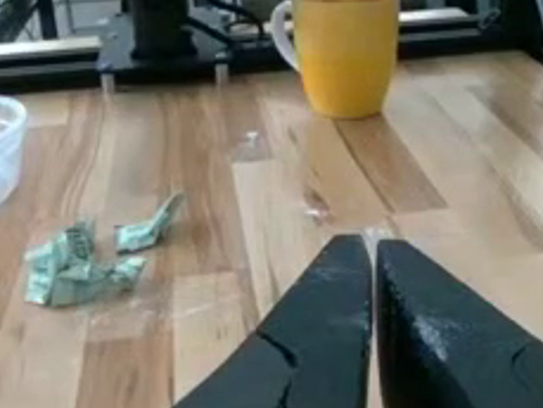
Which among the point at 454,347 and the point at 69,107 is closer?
the point at 454,347

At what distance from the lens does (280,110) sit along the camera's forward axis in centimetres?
65.3

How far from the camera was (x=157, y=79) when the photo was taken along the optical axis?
728 mm

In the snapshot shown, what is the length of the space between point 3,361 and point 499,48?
1.890ft

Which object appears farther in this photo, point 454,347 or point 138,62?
point 138,62

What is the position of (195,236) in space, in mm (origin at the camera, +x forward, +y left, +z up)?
(480, 46, -19)

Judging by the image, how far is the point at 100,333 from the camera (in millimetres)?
398

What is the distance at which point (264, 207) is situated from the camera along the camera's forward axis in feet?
1.657

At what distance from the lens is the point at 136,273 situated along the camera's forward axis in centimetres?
44.5

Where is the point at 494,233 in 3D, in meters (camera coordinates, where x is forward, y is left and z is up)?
(0.456, -0.134, -0.017)

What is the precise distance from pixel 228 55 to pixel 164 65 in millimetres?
61

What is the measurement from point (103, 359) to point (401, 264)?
30.8 centimetres

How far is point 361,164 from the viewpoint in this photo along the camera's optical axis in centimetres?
55.0

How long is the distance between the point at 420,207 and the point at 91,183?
23.1 centimetres

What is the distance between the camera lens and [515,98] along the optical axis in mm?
644

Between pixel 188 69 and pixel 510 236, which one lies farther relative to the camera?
pixel 188 69

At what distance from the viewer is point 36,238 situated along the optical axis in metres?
0.489

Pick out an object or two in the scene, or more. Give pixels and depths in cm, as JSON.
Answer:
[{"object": "table", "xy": [352, 259], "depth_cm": 9.9}]
